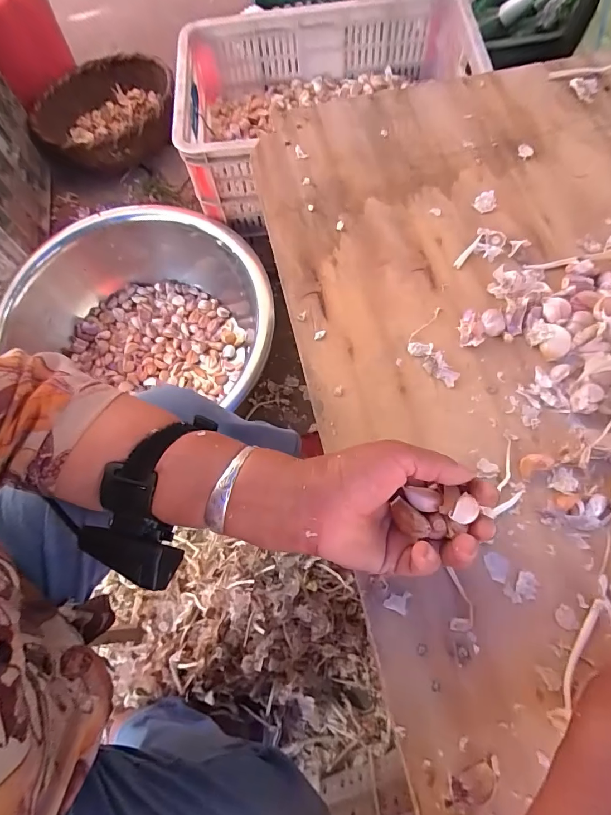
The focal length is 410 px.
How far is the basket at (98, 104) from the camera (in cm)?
101.2
